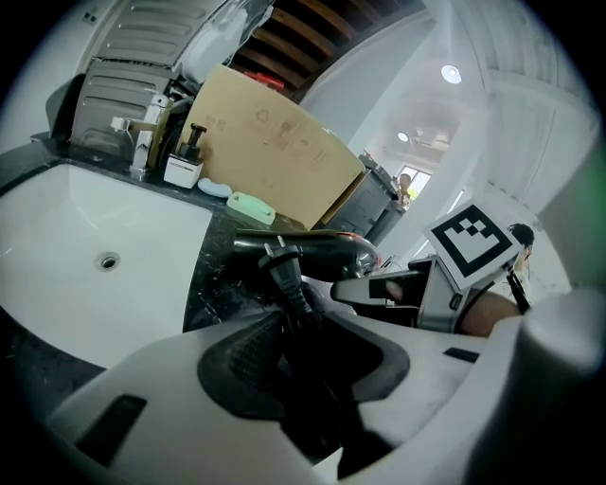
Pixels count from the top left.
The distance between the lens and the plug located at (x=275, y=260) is 10.9 cm.
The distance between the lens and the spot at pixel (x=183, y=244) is 16.0 cm.
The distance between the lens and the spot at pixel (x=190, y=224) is 19.6 cm.
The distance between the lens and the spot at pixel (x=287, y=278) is 10.9 cm.
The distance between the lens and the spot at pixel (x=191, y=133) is 21.0 cm.
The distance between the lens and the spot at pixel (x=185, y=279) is 12.7 cm.
